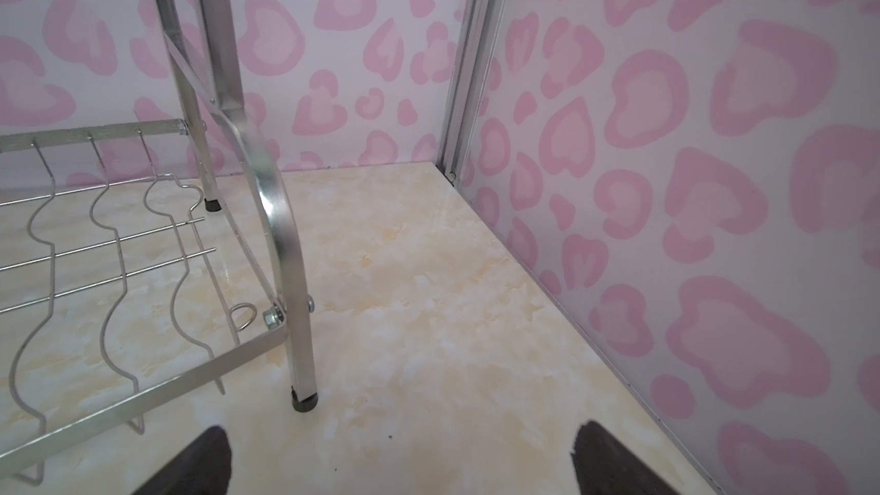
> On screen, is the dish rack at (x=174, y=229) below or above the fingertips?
Above
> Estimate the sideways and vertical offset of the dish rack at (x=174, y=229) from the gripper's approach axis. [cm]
20.8 cm left; 4.4 cm down
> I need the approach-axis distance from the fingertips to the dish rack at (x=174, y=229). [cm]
About 23.7 cm
